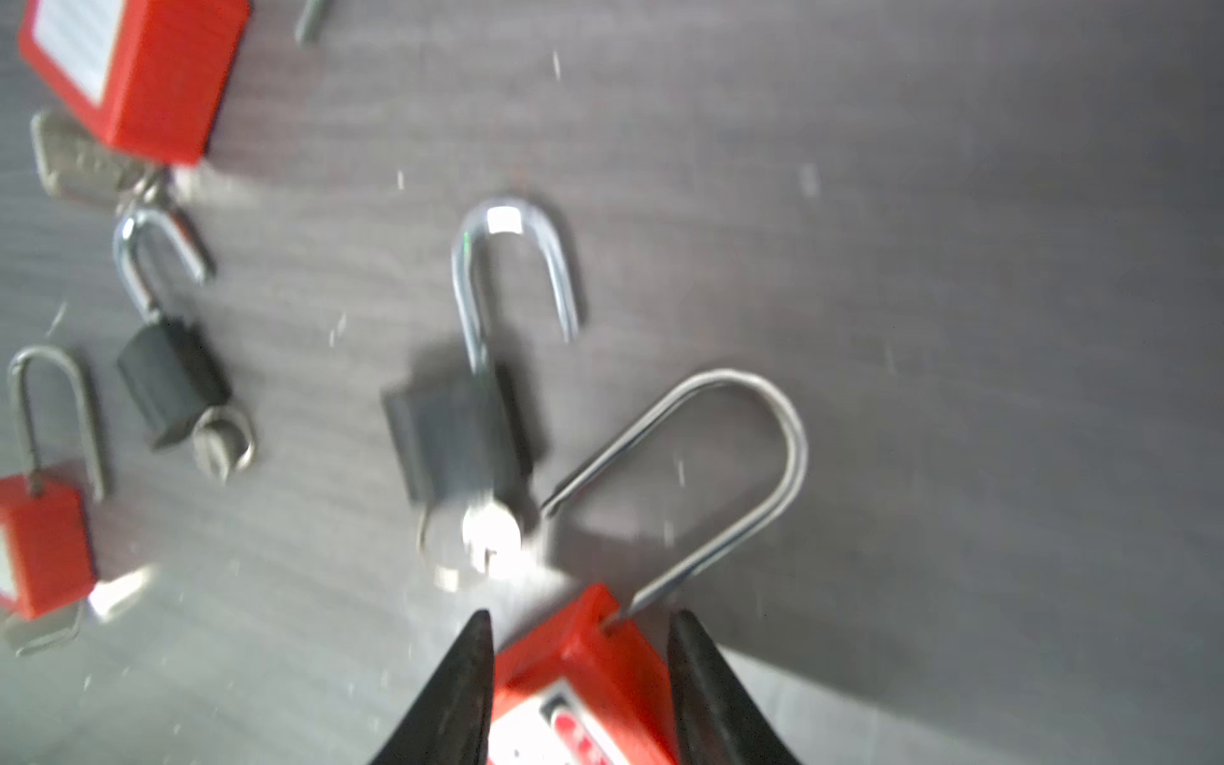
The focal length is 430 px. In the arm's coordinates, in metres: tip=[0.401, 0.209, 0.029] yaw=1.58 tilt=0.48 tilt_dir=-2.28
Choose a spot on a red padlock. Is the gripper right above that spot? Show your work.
Red padlock: at (582, 676)
Going straight down, the gripper lands at: (578, 631)
Error right in the picture ≈ 0.004 m
Error up in the picture ≈ -0.002 m
Picture right, in the arm's axes = (cos(yaw), sin(yaw)) = (cos(1.58), sin(1.58)) = (-0.009, 1.000)
Picture up, in the arm's axes = (-sin(yaw), cos(yaw)) = (-1.000, -0.009)
Move = error right × picture right + error up × picture up = 0.004 × (-0.009, 1.000) + (-0.002) × (-1.000, -0.009) = (0.002, 0.004) m
Target = tip + move = (0.401, 0.209) + (0.002, 0.004) = (0.403, 0.213) m
Length of the move = √(0.002² + 0.004²) = 0.004 m
Lined up (within 0.02 m)? 0.004 < 0.02, so yes
